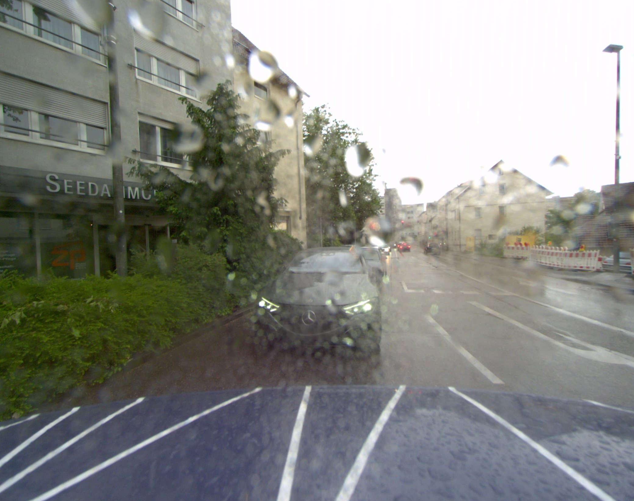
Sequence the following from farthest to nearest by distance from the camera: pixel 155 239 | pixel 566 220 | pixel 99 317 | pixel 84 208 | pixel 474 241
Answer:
pixel 566 220 → pixel 474 241 → pixel 155 239 → pixel 84 208 → pixel 99 317

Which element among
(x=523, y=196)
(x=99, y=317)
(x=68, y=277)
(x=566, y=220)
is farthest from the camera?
(x=566, y=220)

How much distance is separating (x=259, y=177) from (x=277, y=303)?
14.9 feet

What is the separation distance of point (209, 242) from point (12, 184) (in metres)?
5.04

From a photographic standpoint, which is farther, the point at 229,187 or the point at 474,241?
the point at 474,241

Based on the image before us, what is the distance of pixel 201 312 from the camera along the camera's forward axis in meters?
5.14

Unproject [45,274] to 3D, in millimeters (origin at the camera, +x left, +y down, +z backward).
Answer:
(8948, 775, -8919)

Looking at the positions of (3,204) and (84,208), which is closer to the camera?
(3,204)

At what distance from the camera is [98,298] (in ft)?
12.1

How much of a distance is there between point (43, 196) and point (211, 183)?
4258 millimetres

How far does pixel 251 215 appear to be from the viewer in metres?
7.16

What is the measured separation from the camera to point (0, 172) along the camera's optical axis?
625 centimetres

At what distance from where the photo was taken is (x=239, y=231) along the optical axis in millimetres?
6757

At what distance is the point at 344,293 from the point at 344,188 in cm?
2697

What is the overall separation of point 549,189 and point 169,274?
143 ft

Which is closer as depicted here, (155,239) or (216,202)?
(216,202)

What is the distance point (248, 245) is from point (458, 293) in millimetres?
7112

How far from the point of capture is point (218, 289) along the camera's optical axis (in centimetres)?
565

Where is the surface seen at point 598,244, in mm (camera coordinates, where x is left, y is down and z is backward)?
(-25114, -494, -25684)

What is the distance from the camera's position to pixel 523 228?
36.0 meters

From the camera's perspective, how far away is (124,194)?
8.03m

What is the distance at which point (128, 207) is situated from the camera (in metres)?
8.35

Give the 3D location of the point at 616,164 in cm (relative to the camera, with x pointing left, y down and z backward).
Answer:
(-1322, -380, -1268)
